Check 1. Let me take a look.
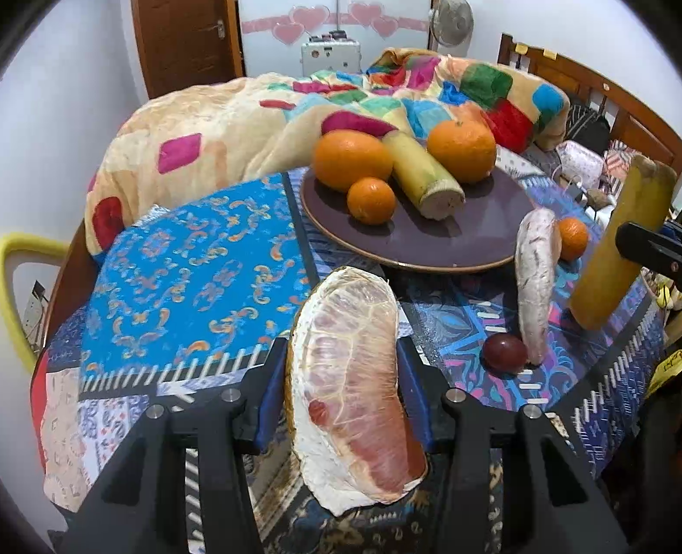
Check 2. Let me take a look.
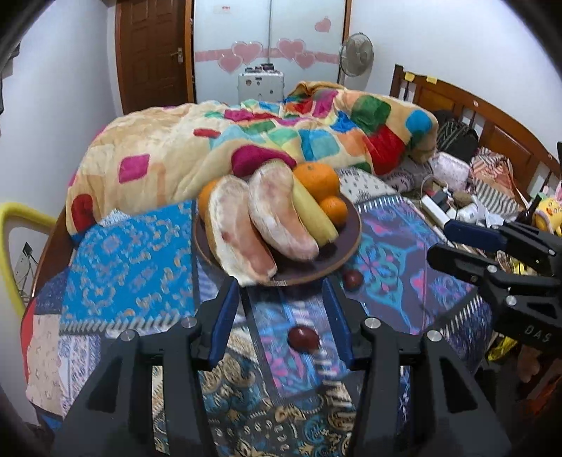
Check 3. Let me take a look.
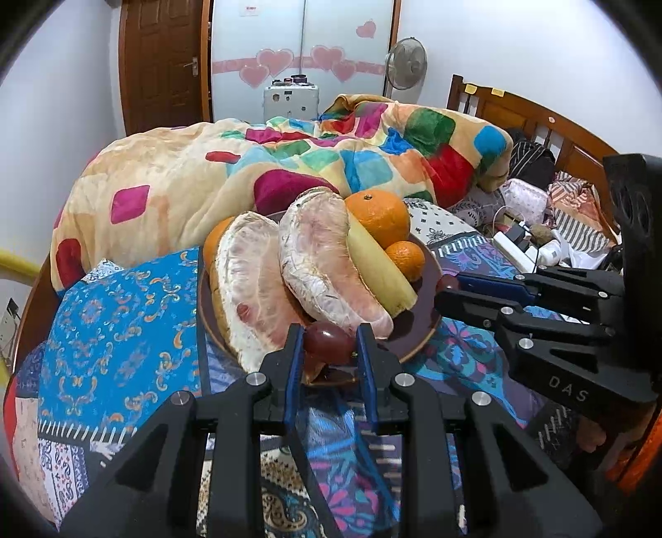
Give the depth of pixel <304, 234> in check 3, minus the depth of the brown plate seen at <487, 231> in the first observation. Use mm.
-31
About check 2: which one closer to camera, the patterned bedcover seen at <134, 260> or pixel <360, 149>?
patterned bedcover seen at <134, 260>
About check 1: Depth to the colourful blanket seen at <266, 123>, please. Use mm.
417
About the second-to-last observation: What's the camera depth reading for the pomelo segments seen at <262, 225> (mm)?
185
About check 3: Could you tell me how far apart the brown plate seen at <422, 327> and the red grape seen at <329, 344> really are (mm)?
77
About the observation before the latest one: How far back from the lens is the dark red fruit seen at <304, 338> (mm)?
150
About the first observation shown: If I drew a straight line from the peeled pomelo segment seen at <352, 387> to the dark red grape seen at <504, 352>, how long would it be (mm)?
81
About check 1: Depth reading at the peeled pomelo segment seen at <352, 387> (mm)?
93
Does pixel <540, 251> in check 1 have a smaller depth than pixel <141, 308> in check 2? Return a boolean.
True
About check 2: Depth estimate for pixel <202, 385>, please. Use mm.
127
